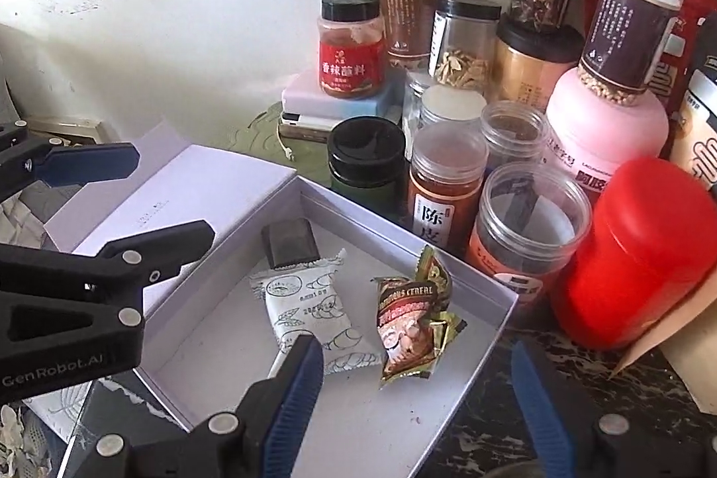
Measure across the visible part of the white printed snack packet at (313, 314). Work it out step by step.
Real size ≈ 8.7 cm
Opposite edges: (297, 267), (334, 373)
Size in the image = √((334 - 297)² + (373 - 267)²) = 112 px
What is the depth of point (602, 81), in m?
0.27
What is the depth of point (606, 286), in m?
0.28
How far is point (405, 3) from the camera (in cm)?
34.0
